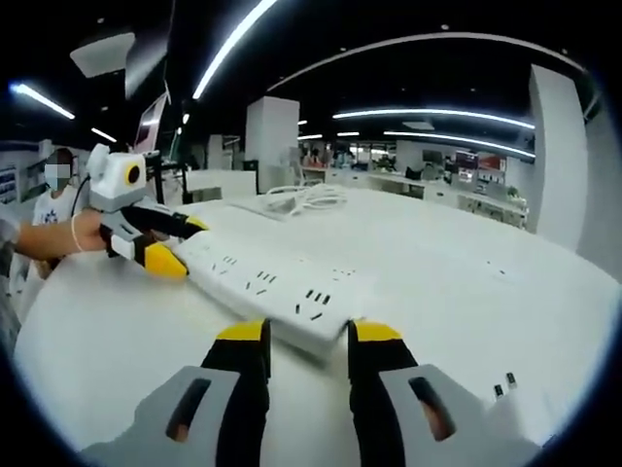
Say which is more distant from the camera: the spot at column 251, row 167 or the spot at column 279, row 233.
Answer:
The spot at column 251, row 167
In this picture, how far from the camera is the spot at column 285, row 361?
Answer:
11.1 centimeters
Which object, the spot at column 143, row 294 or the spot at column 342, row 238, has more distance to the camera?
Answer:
The spot at column 342, row 238
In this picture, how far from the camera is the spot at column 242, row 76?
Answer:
316.3 centimeters
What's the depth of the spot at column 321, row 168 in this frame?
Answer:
330.5 centimeters
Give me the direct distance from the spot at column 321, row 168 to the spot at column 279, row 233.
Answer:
316.0 centimeters
